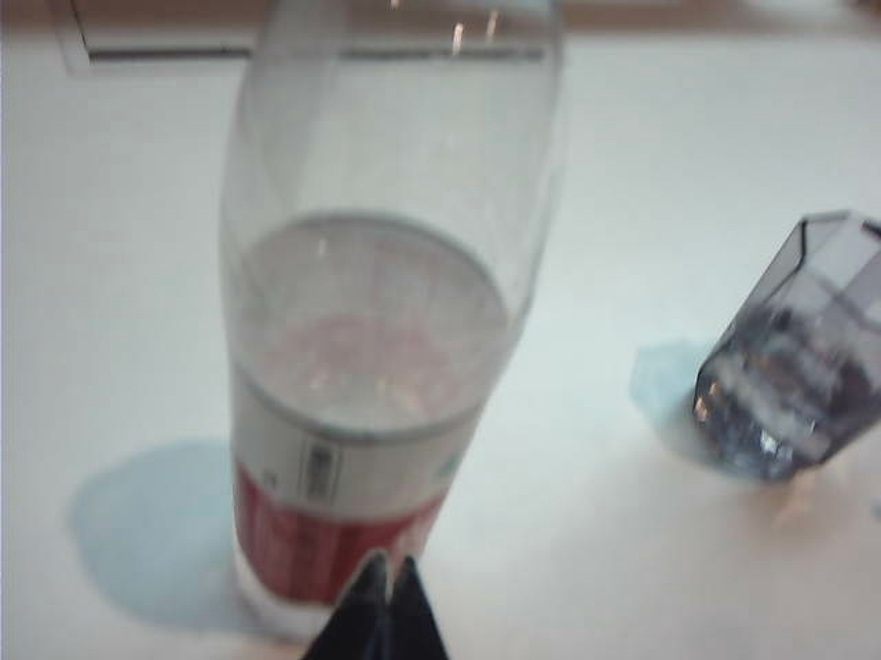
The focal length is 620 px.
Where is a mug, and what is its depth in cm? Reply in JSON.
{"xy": [799, 356], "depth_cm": 25.5}
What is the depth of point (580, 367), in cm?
32.7
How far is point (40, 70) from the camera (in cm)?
38.3
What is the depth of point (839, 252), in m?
0.28
